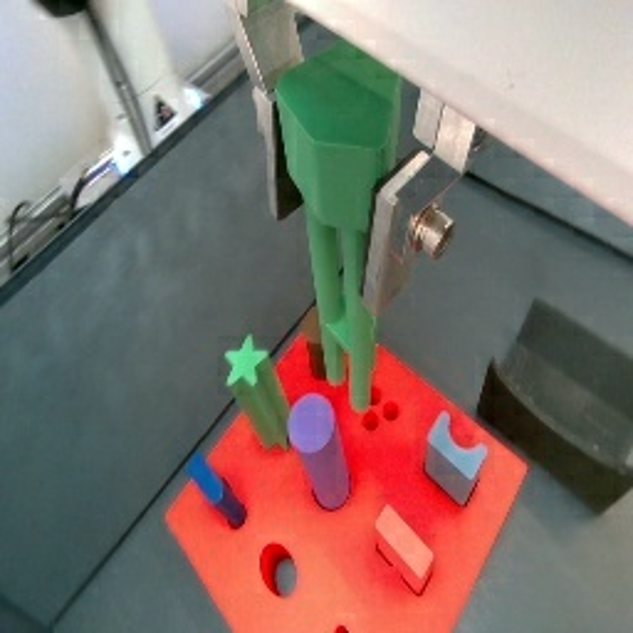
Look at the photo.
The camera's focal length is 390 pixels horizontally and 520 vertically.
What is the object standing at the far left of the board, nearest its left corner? It is a slim blue peg standing in the board.
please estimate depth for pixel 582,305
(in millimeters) 427
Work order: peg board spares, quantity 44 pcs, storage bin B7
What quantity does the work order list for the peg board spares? 44 pcs
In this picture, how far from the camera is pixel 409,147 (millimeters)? 543
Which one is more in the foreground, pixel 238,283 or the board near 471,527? board near 471,527
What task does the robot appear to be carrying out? It seems to be inserting a pronged peg into matching holes in a board.
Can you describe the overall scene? A gripper holds a green pronged piece above a red board on a dark grey surface. Several colored pegs of different shapes stand in the board, including a star-shaped one and a round purple one. A dark, block-like object sits off to the right, and some cables and white equipment are visible in the upper left.
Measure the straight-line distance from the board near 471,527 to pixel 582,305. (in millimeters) 252
